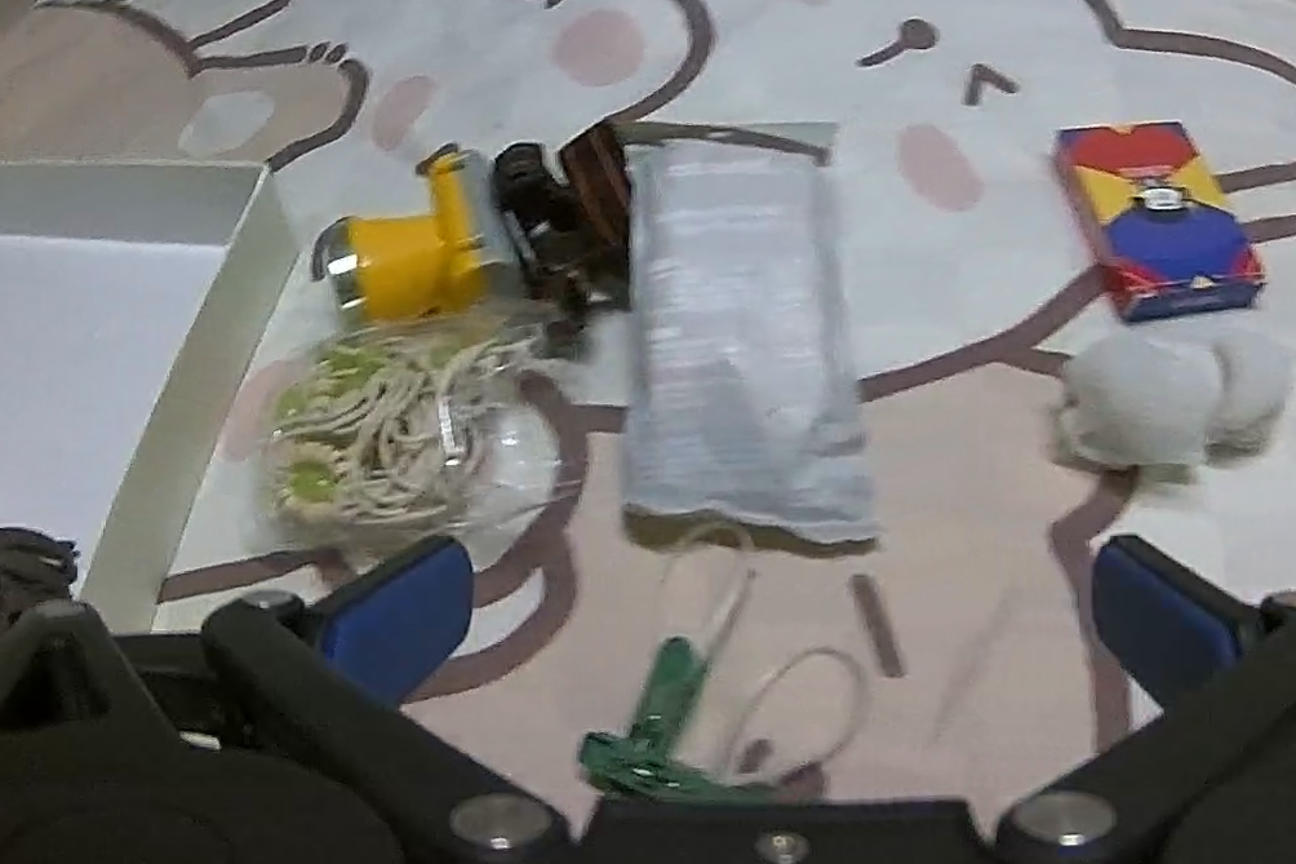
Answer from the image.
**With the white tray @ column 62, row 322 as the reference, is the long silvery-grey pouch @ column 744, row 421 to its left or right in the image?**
Right

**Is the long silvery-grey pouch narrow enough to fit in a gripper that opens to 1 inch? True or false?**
False

